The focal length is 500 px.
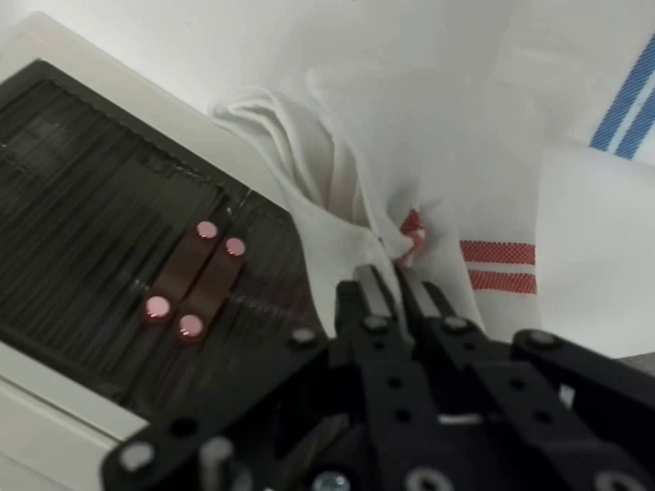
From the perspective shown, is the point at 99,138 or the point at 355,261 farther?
the point at 99,138

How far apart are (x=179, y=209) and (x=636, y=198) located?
1.133 feet

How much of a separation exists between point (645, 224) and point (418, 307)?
1.111ft

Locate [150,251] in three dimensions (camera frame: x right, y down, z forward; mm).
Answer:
(-126, 4, 348)

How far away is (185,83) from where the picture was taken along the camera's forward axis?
0.429 meters

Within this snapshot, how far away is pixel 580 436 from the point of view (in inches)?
3.43

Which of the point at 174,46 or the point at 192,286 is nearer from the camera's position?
the point at 192,286

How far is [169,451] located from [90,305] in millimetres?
254

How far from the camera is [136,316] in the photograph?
317 mm

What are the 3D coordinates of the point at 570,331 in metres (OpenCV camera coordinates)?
(0.231, 0.082, 0.497)

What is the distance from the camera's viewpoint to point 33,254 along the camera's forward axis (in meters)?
0.303

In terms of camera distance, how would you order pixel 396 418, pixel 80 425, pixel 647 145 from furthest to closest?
pixel 647 145
pixel 80 425
pixel 396 418

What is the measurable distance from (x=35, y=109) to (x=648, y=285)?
0.515m

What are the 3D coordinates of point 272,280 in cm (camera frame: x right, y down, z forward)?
(-4.3, 2.7, 38.8)

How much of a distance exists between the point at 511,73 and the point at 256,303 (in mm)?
235

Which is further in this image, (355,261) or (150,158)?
(150,158)

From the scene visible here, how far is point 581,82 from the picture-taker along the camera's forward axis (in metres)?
0.318

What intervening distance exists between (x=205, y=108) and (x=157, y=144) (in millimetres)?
61

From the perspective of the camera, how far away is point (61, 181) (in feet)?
1.120

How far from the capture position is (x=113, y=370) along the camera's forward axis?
0.959 ft

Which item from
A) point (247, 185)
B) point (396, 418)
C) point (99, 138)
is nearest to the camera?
point (396, 418)

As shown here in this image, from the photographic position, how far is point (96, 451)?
26.5cm

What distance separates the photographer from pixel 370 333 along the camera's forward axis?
0.126 m
